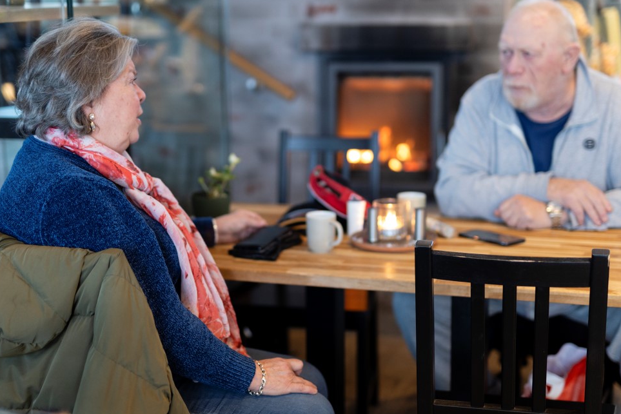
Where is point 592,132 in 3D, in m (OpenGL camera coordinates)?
(0.77, 0.20, -2.29)

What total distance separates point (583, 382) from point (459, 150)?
75cm

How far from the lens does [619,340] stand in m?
2.00

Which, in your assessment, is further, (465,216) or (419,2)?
(419,2)

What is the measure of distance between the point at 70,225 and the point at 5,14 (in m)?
0.64

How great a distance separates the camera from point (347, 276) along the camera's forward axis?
182cm

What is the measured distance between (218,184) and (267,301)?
0.39 meters

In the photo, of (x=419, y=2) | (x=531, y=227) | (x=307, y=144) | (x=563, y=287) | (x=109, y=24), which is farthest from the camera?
(x=419, y=2)

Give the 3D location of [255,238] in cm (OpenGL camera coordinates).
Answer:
(-14, -8, -203)

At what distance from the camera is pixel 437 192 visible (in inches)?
95.6

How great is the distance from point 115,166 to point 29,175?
0.56 feet

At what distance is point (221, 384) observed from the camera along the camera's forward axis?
1.60m

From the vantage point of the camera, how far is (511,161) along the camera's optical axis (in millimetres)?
2369

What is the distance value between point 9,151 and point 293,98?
2616 millimetres

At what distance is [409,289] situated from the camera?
1.78m

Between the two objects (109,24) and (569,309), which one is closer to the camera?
(109,24)

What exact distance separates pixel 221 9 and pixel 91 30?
1.57 meters

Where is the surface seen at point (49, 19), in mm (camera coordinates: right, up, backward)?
(-625, 451, -1986)

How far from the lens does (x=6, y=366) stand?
1413 mm

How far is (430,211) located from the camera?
4.20m

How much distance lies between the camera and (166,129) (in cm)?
281

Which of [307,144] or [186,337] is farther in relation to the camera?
[307,144]

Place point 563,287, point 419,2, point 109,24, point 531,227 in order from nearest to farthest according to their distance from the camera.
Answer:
point 563,287
point 109,24
point 531,227
point 419,2
